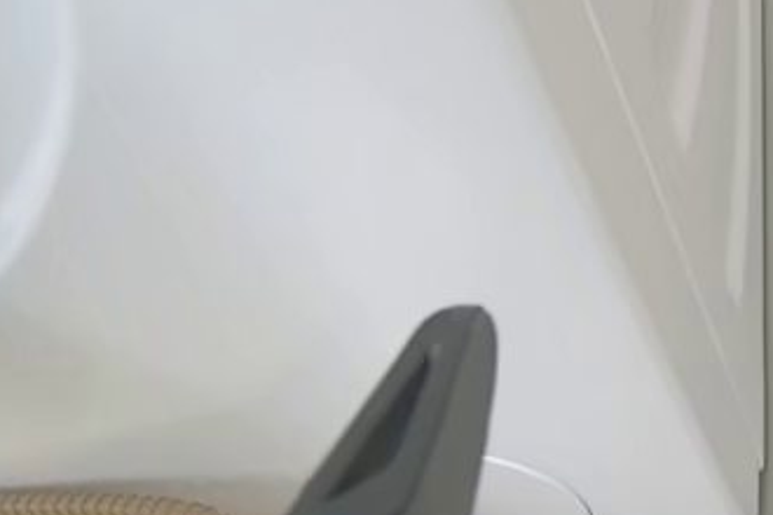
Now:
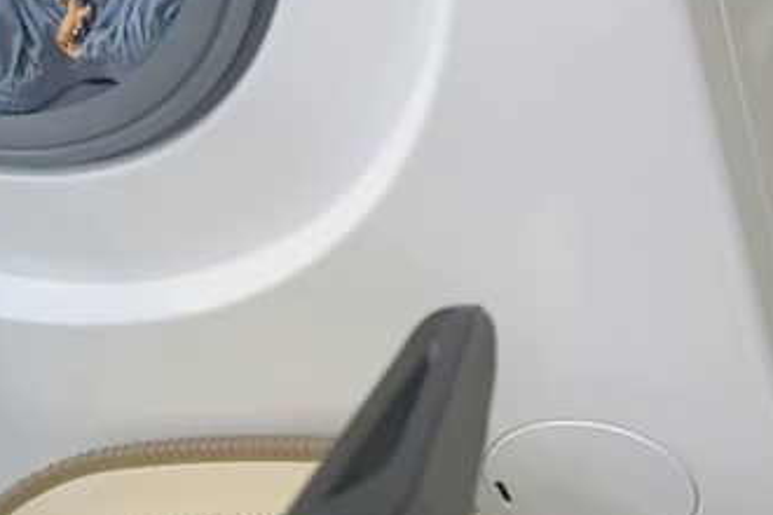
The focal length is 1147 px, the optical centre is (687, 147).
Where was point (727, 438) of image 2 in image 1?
[619, 452]
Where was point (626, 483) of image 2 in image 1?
[495, 507]
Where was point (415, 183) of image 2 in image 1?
[97, 171]
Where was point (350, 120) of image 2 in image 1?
out of view
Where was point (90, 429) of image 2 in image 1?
out of view
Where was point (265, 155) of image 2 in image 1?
out of view
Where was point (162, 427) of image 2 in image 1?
out of view
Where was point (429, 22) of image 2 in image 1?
out of view
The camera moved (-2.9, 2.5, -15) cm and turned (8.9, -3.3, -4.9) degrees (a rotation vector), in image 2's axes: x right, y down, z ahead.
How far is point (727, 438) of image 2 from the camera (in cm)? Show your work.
In image 1: (619, 452)
Lens distortion: small
With the camera's turn undone = (619, 452) rotated by (-8.9, 3.3, 4.9) degrees = (648, 647)
Disparity in y = 647 - 438 = 209 px
Pixels from centre = 647 - 147 = 500 px
Depth = (focal length × move down - pixels from centre × move ahead) / disparity = (1147 × 2.5 - 500 × (-15)) / 209 = (2867.5 - (-7500)) / 209 = 10367.5 / 209 = 49.6 cm
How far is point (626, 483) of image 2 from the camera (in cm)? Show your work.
In image 1: (495, 507)
Lens distortion: small
With the camera's turn undone = (495, 507) rotated by (-8.9, 3.3, 4.9) degrees = (513, 694)
Disparity in y = 694 - 483 = 211 px
Pixels from centre = 694 - 147 = 547 px
Depth = (focal length × move down - pixels from centre × move ahead) / disparity = (1147 × 2.5 - 547 × (-15)) / 211 = (2867.5 - (-8205)) / 211 = 11072.5 / 211 = 52.5 cm
